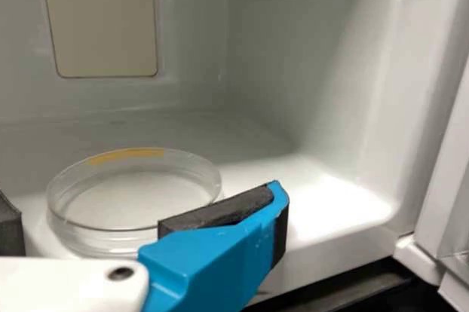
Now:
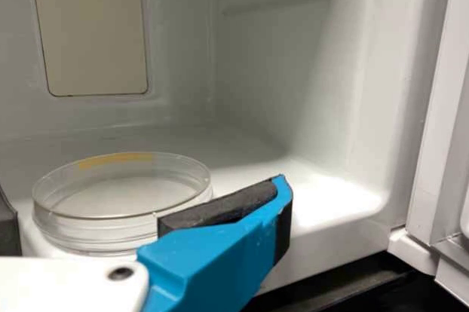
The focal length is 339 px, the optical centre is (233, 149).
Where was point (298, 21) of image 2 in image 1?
[318, 14]
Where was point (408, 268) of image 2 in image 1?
[413, 274]
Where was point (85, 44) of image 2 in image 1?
[94, 24]
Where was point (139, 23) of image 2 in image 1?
[149, 3]
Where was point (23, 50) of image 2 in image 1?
[31, 30]
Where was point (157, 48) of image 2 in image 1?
[168, 29]
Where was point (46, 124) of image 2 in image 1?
[55, 105]
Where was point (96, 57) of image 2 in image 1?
[105, 38]
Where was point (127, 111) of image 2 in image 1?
[136, 94]
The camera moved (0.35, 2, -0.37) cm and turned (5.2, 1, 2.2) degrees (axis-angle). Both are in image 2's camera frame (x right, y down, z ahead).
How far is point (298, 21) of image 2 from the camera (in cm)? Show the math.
Match in image 1: (318, 14)
Lens distortion: small
Corrected for the turn = (318, 14) rotated by (-5.2, -1, -2.2) degrees = (305, 46)
Shift in y = 46 − 21 = 25 px
Pixels from centre = 46 − 149 = -103 px
Depth = (focal length × move down − pixels from centre × move ahead) ÷ shift = (339 × 2 − (-103) × (-0.37)) ÷ 25 = (678 − 38.11) ÷ 25 = 639.89 ÷ 25 = 25.6 cm
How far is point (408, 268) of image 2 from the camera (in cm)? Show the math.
Match in image 1: (413, 274)
Lens distortion: small
Corrected for the turn = (413, 274) rotated by (-5.2, -1, -2.2) degrees = (417, 302)
Shift in y = 302 − 268 = 34 px
Pixels from centre = 302 − 149 = 153 px
Depth = (focal length × move down − pixels from centre × move ahead) ÷ shift = (339 × 2 − 153 × (-0.37)) ÷ 34 = (678 − (-56.61)) ÷ 34 = 734.61 ÷ 34 = 21.6 cm
